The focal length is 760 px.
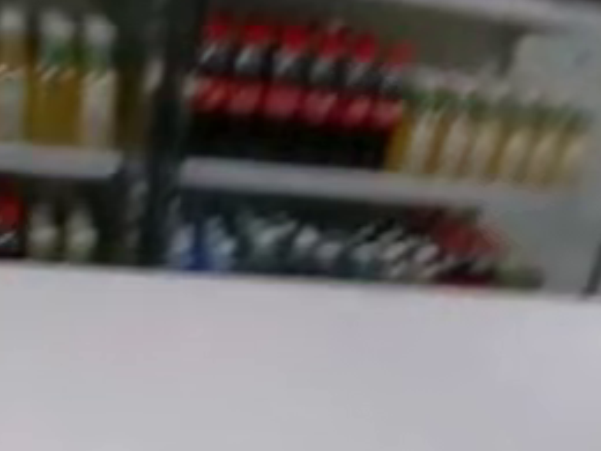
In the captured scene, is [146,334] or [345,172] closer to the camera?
[146,334]

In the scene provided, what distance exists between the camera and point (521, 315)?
0.730 metres

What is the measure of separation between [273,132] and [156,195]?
0.293 meters

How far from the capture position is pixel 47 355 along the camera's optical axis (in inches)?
18.41

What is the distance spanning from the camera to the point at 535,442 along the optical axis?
50.9cm

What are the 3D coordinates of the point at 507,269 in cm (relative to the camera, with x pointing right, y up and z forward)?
(43.3, -9.9, 170.2)

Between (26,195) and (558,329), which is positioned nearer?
(558,329)

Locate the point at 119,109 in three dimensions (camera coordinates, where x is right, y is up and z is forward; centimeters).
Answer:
(-31.1, 19.5, 128.5)

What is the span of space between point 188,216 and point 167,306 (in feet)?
3.249

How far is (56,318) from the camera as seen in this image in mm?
521

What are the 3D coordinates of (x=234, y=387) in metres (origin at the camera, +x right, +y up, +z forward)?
(-0.043, -0.105, 0.485)

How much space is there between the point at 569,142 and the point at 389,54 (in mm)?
458

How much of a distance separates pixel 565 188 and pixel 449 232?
256 millimetres

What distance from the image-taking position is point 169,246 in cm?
129.1

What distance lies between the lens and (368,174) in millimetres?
1505

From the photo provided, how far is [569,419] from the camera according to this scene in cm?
55.5

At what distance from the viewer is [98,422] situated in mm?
410

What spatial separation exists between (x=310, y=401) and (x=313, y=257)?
3.384 feet

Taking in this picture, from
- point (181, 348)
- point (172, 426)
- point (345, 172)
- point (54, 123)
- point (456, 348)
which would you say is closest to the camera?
point (172, 426)

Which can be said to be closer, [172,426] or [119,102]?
[172,426]

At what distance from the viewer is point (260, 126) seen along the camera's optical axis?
142.1 cm

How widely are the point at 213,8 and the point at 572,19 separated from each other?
69.1cm

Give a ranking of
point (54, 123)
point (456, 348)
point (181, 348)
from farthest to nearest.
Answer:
point (54, 123) → point (456, 348) → point (181, 348)
